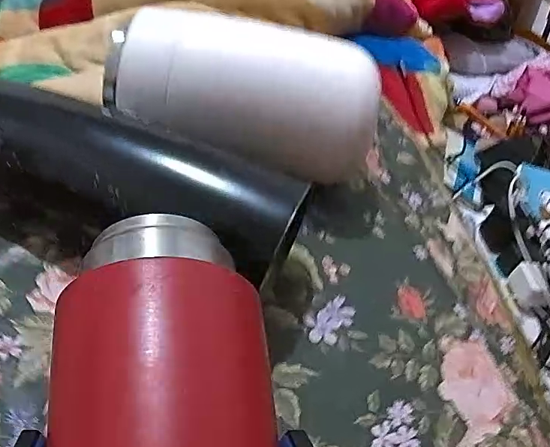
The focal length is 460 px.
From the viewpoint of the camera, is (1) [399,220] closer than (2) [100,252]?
No

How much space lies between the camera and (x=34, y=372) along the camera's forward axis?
167mm

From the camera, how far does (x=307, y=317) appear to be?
21.6cm

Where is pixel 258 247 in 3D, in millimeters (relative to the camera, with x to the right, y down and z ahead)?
(-6, 9, 168)

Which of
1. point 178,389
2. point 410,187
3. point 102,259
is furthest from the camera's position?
point 410,187

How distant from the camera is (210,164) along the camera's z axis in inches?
7.19

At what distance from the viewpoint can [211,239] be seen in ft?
0.442

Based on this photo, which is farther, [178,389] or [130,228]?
[130,228]

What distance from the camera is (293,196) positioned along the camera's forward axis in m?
0.177

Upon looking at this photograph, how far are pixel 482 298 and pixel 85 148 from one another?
0.997 feet

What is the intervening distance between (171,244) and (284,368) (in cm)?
9.7

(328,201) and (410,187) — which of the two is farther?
(410,187)

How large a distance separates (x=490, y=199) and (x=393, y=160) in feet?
1.114

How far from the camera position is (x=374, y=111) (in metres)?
0.234

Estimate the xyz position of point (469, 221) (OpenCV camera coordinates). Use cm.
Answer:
(27.8, -1.5, 61.9)

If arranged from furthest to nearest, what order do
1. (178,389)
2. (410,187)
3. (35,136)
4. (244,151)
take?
(410,187) → (244,151) → (35,136) → (178,389)

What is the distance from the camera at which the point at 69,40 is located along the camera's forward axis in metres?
0.530

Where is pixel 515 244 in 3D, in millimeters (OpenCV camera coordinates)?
(305, 10, 528)

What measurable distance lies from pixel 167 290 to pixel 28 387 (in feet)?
0.343

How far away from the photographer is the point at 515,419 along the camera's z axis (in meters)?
0.206

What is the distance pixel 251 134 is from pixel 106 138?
75 mm

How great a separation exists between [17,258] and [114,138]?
0.269 ft

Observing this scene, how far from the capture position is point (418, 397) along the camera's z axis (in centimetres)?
20.1
